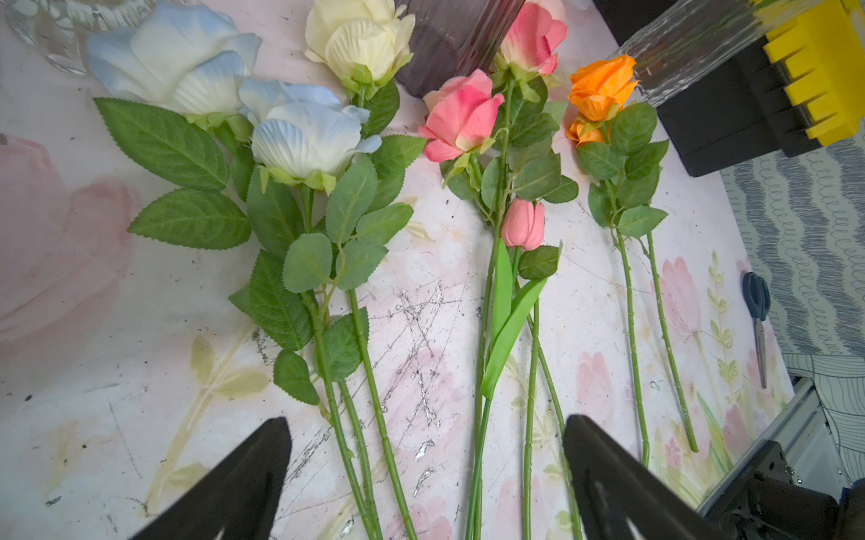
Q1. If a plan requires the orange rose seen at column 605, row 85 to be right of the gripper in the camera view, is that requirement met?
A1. yes

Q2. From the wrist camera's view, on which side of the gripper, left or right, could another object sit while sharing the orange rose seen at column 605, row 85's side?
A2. right

